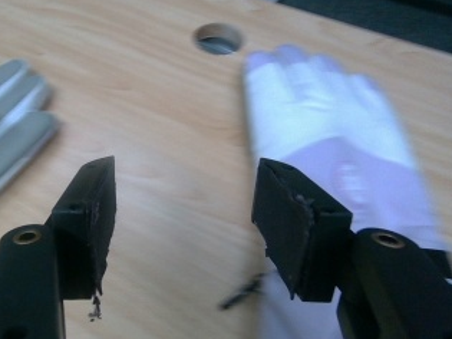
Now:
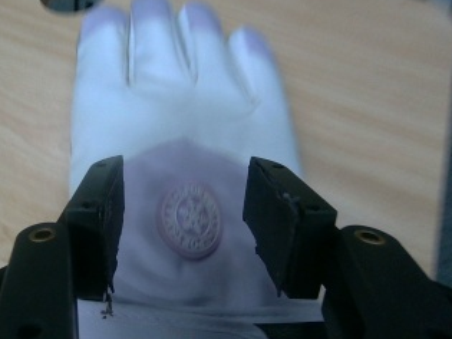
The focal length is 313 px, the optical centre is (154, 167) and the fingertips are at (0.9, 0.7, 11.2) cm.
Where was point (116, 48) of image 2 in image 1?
[283, 79]
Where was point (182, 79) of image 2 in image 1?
[331, 100]
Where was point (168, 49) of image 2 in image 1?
[316, 81]
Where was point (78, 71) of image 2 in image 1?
[251, 91]
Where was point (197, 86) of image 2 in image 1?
[338, 106]
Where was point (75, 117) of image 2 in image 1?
[256, 120]
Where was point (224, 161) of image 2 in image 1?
[368, 155]
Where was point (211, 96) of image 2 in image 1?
[350, 112]
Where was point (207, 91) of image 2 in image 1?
[346, 109]
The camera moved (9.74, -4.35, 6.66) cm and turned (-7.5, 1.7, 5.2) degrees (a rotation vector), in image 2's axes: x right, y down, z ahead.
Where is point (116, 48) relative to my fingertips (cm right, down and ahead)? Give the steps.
Same point in image 1: (283, 79)
Lens distortion: small
With the camera's turn undone = (283, 79) rotated by (7.5, -1.7, -5.2) degrees = (268, 23)
Disparity in x = 268 - 116 = 152 px
Pixels from centre = 268 - 154 = 114 px
Depth = (focal length * move right - pixels from centre * move ahead) / disparity = (313 * 9.74 - 114 * 6.66) / 152 = (3048.62 - 759.24) / 152 = 2289.38 / 152 = 15.1 cm
Right of the camera = (x - centre x) * depth / focal length = (116 - 154) * 15.1 / 313 = -1.8 cm
Down from the camera = (y - centre y) * depth / focal length = (48 - 167) * 15.1 / 313 = -5.7 cm
From the fingertips = (right, down, depth) - fingertips = (-1.8, -5.7, 15.1) - (0.9, 0.7, 11.2) = (-2.7, -6.4, 3.9) cm
Would closing now pinch that exact spot? no
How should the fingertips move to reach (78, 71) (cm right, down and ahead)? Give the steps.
Same point in image 1: (251, 91)
Lens distortion: small
With the camera's turn undone = (251, 91) rotated by (7.5, -1.7, -5.2) degrees = (235, 38)
Disparity in x = 235 - 78 = 157 px
Pixels from centre = 235 - 154 = 81 px
Depth = (focal length * move right - pixels from centre * move ahead) / disparity = (313 * 9.74 - 81 * 6.66) / 157 = (3048.62 - 539.46) / 157 = 2509.16 / 157 = 16.0 cm
Right of the camera = (x - centre x) * depth / focal length = (78 - 154) * 16.0 / 313 = -3.9 cm
Down from the camera = (y - centre y) * depth / focal length = (71 - 167) * 16.0 / 313 = -4.9 cm
From the fingertips = (right, down, depth) - fingertips = (-3.9, -4.9, 16.0) - (0.9, 0.7, 11.2) = (-4.8, -5.6, 4.8) cm
Would closing now pinch that exact spot? no
